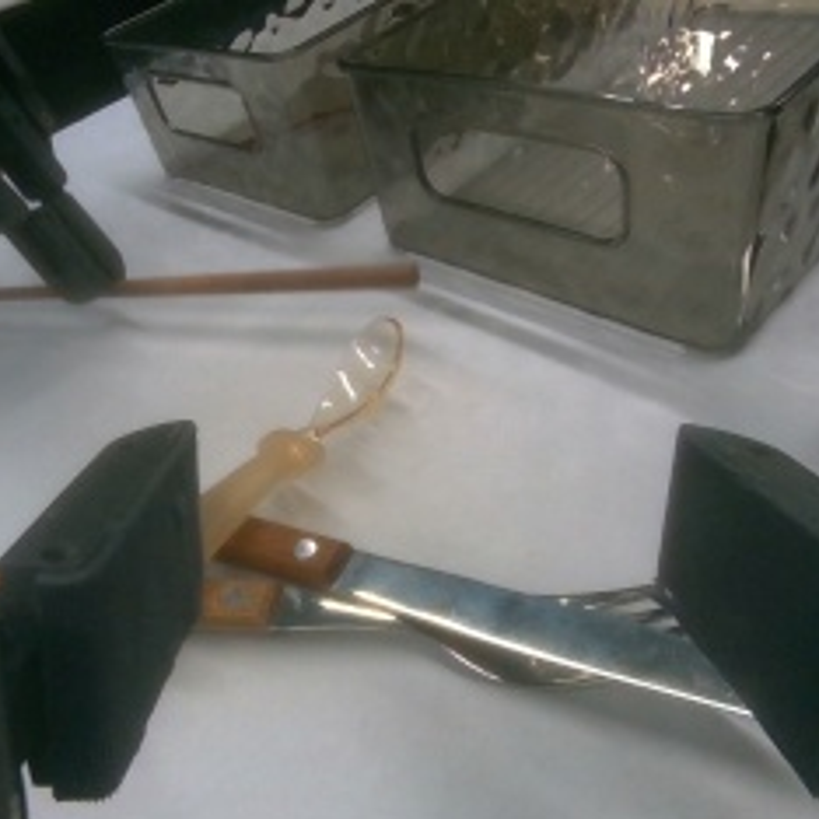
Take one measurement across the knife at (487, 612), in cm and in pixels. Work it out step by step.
Real size ≈ 1.4 cm
Edges: (480, 643), (495, 585)
Size in the image = √((495 - 480)² + (643 - 585)²) = 60 px
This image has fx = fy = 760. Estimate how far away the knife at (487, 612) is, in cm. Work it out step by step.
Distance = focal length × real size / size in the image = 760 × 1.4 / 60 = 17.7 cm
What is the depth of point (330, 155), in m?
0.321
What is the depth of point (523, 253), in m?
0.260
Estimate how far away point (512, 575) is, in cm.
19.4
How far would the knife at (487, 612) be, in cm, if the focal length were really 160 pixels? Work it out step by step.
Distance = focal length × real size / size in the image = 160 × 1.4 / 60 = 3.7 cm
